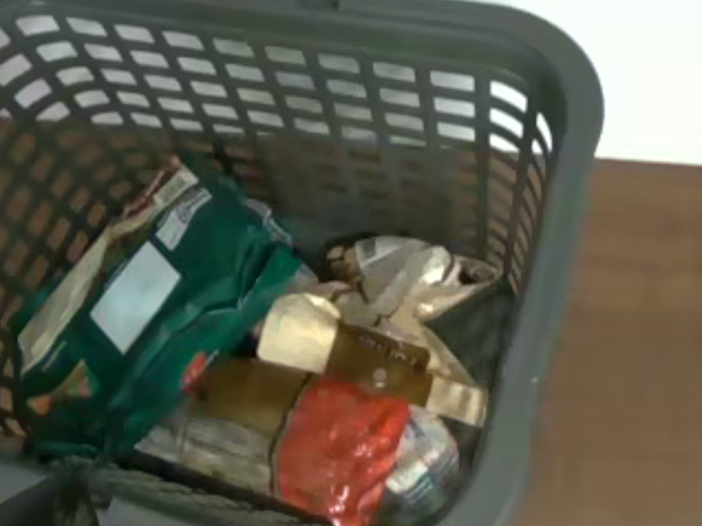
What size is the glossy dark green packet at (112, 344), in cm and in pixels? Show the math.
Actual span: about 20.2 cm
Edge pixels: (28, 426), (250, 211)
Span in the image = sqrt((250 - 28)^2 + (426 - 211)^2) = 309 px
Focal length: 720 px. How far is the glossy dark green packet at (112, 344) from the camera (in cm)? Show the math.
Distance = focal length * actual span / span in the image = 720 * 20.2 / 309 = 47.1 cm
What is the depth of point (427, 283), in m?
0.55
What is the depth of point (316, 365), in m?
0.45
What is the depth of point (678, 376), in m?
0.57
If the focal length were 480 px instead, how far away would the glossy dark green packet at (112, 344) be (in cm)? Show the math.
Distance = focal length * actual span / span in the image = 480 * 20.2 / 309 = 31.4 cm
